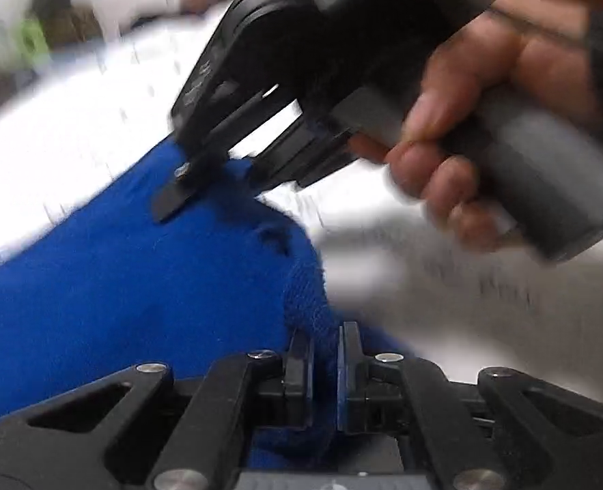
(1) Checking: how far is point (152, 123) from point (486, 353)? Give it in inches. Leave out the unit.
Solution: 16
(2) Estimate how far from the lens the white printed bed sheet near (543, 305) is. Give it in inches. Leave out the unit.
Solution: 8
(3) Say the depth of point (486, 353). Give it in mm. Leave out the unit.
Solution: 192
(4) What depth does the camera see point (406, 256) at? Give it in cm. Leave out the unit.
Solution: 25
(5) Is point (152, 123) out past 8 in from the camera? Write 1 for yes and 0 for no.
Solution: 1
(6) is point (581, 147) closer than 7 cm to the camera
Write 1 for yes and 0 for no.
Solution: 0
